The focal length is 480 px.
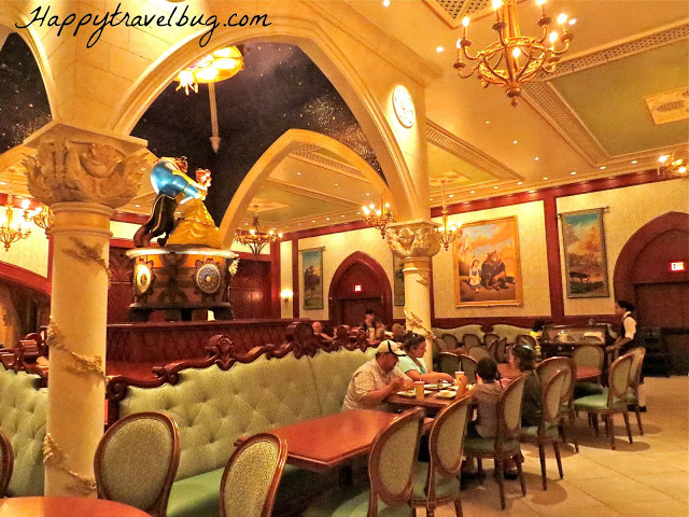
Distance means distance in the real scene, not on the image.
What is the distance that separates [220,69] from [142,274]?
2.58 metres

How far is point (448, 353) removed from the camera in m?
6.34

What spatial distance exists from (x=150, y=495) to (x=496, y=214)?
11.8m

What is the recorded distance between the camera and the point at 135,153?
10.5 feet

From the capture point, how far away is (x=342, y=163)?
33.6 feet

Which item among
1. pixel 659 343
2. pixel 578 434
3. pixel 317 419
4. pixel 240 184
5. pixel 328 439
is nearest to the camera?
pixel 328 439

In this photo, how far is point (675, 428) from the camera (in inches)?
240

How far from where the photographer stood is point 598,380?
6.50 metres

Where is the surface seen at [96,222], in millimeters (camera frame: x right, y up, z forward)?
(-1577, 229, 3055)

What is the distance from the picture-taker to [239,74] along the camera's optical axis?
7355 mm

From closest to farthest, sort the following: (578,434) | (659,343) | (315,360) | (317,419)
(317,419) → (315,360) → (578,434) → (659,343)

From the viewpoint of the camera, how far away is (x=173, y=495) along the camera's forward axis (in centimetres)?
283

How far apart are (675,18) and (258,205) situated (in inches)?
416

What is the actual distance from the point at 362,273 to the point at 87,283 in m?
12.9

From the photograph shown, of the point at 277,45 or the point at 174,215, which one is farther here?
the point at 277,45

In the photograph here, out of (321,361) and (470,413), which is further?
(321,361)

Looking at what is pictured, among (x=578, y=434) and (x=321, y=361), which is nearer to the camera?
(x=321, y=361)

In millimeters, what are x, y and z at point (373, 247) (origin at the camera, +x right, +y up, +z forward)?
(908, 360, 15305)

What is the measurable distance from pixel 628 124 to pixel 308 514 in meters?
8.79

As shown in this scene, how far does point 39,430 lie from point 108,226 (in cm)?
147

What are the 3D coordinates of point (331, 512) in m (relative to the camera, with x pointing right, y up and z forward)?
(-0.07, -1.35, 2.57)

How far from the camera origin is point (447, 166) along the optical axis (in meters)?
10.8

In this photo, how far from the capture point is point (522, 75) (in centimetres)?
393
